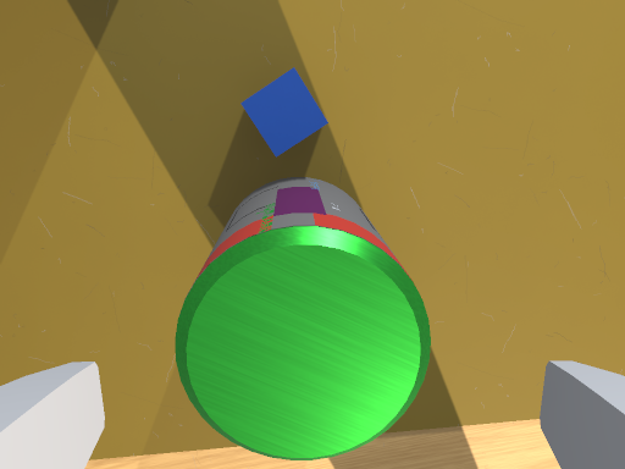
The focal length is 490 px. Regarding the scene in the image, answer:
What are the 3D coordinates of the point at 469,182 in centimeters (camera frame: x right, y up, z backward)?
(7.6, 2.5, -24.1)

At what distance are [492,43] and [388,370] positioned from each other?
0.536 feet

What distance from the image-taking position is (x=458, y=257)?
25.0cm

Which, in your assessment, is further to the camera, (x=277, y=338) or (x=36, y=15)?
(x=36, y=15)

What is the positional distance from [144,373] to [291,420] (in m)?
0.142

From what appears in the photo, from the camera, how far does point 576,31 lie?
8.90 inches

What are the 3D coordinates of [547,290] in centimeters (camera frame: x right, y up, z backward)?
(12.2, -2.9, -25.7)

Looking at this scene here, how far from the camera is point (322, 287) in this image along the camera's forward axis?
13.4cm

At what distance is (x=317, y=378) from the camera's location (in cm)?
14.1

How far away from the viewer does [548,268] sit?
0.833 ft

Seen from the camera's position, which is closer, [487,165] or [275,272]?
[275,272]

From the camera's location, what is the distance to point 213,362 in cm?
13.8

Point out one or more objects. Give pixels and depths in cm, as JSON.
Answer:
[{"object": "cube", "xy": [285, 112], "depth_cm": 20.4}, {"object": "can", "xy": [302, 326], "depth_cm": 13.7}]

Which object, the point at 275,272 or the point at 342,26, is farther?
the point at 342,26

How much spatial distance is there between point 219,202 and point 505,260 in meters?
0.147

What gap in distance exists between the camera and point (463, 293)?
25.5cm

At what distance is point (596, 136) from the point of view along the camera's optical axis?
23.8 centimetres

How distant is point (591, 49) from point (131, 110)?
21.4 cm
